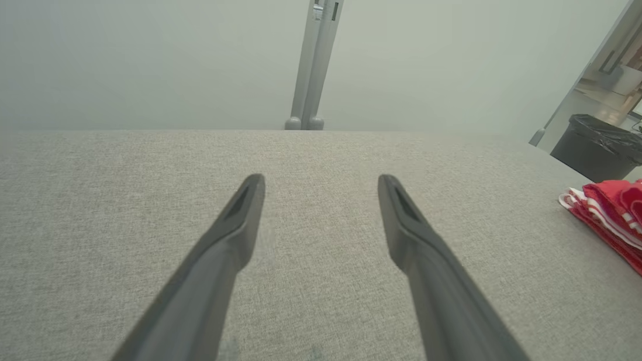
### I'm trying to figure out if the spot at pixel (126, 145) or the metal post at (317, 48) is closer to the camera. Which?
The nearer one is the spot at pixel (126, 145).

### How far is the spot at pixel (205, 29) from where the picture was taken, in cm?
I'd estimate 50.6 centimeters.

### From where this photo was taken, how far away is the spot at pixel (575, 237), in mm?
Somewhere near 319 millimeters.

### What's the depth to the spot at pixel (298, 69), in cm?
62.5 centimeters.

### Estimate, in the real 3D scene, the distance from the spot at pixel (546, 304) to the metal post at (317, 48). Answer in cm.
approx 58.2 centimeters

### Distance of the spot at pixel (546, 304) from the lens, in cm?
Looks like 23.3 centimeters.

